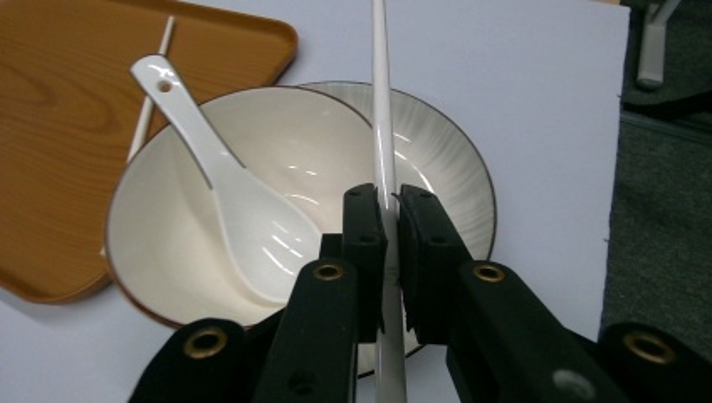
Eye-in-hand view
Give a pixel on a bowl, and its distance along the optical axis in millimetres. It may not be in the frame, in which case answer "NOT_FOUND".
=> [158, 227], 167 mm
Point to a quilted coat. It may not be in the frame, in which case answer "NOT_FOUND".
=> NOT_FOUND
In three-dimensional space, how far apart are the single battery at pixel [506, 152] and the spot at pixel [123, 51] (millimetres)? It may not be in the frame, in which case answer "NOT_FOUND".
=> NOT_FOUND
